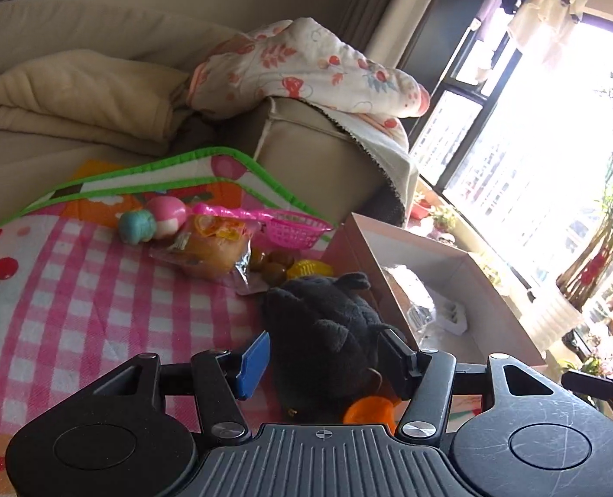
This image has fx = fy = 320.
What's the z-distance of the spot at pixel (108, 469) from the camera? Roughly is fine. 4 centimetres
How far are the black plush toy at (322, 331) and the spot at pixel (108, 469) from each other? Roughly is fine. 14 centimetres
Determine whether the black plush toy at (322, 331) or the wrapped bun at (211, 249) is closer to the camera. the black plush toy
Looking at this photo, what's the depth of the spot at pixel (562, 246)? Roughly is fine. 174 centimetres
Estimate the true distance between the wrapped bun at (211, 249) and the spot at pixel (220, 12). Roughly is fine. 105 centimetres
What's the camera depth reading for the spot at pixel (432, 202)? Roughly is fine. 260 centimetres
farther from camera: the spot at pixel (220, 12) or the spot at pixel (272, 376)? the spot at pixel (220, 12)
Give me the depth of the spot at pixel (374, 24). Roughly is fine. 65 centimetres
